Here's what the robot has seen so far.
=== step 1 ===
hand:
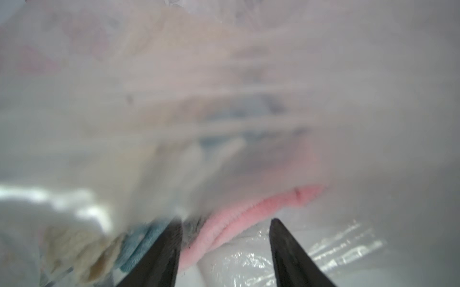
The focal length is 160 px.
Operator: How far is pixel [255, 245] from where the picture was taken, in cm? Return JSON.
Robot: {"estimate_cm": 17.8}
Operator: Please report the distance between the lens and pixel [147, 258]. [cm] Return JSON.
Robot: {"estimate_cm": 6.5}
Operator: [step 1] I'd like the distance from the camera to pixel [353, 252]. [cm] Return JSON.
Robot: {"estimate_cm": 12.0}
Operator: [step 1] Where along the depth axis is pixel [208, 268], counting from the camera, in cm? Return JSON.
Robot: {"estimate_cm": 20.9}
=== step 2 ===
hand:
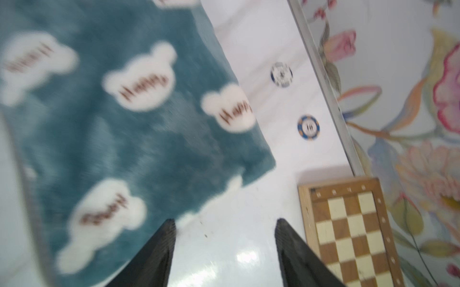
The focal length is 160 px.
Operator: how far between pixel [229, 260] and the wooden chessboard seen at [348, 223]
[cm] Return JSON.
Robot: {"estimate_cm": 17.7}
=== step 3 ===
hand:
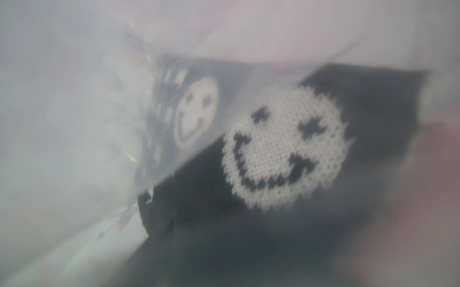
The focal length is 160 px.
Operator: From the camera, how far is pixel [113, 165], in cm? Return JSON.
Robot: {"estimate_cm": 44.9}
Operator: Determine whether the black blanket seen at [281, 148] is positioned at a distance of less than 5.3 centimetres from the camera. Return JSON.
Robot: {"estimate": false}
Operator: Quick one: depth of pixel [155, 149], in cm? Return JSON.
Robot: {"estimate_cm": 18.4}
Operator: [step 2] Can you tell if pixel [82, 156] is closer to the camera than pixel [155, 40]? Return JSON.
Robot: {"estimate": true}
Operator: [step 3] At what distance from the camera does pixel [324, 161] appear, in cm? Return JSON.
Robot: {"estimate_cm": 6.5}
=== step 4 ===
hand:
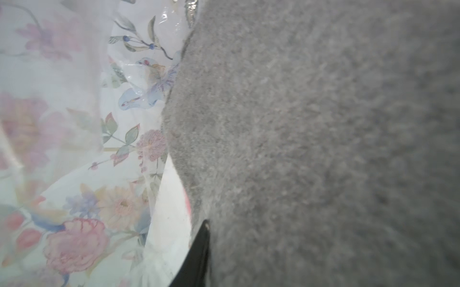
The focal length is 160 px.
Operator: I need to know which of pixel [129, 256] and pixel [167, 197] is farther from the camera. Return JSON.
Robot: {"estimate": "pixel [129, 256]"}
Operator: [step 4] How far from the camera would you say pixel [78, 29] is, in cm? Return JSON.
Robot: {"estimate_cm": 32.8}
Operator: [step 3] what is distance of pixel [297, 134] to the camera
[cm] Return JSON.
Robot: {"estimate_cm": 7.3}
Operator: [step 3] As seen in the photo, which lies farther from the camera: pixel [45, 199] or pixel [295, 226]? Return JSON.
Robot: {"estimate": "pixel [45, 199]"}
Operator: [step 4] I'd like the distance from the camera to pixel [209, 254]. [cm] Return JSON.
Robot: {"estimate_cm": 7.4}
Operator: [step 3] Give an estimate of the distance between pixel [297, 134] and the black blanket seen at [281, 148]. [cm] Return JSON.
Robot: {"estimate_cm": 0.9}
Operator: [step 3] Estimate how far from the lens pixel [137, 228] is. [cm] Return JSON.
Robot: {"estimate_cm": 47.9}
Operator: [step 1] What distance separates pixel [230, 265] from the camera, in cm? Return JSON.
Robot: {"estimate_cm": 19.1}
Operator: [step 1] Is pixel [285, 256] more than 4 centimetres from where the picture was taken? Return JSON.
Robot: {"estimate": true}
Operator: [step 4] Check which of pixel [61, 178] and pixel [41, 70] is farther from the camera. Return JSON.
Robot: {"estimate": "pixel [61, 178]"}
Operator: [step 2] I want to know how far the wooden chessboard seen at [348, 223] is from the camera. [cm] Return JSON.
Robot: {"estimate_cm": 23.0}
